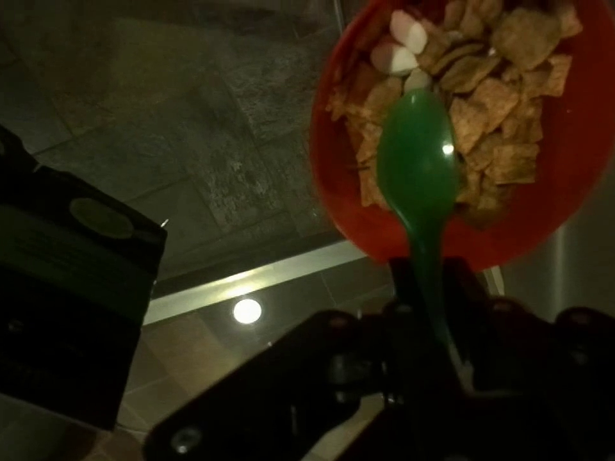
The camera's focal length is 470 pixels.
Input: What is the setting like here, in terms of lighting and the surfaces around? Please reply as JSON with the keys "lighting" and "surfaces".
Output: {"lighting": "dim", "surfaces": ["dark stone-look tiles", "shiny metallic strip"]}
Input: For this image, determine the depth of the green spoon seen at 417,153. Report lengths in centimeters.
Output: About 16.8cm
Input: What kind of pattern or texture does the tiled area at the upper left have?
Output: It has a mottled, stone-like texture divided by thin lines into rectangular tiles.
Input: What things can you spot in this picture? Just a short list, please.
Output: Red bowl, cereal pieces, green spoon, dark box, black gripper
